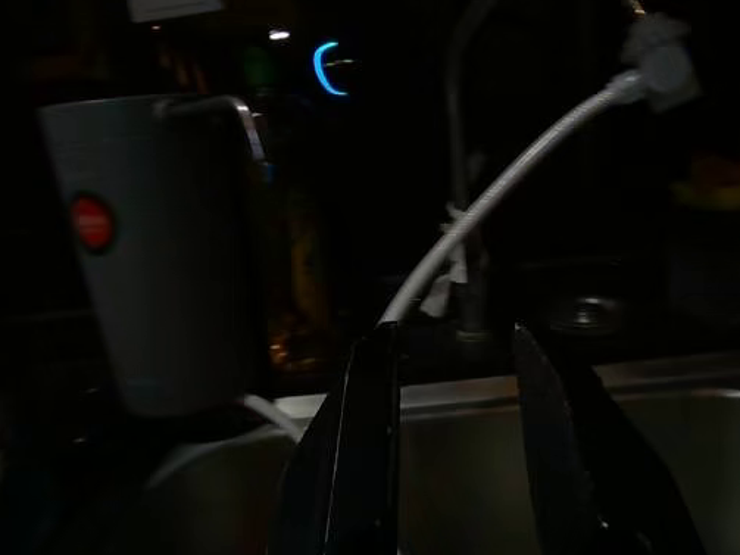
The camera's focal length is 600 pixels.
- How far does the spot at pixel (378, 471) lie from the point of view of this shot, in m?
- 0.071m
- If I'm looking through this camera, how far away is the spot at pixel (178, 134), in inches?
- 15.9in
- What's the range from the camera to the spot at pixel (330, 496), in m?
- 0.068m
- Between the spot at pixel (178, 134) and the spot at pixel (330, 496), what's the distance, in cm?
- 37.7cm
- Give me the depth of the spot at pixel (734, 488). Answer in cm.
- 43.3cm
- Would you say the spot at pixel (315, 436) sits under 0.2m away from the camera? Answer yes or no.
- Yes
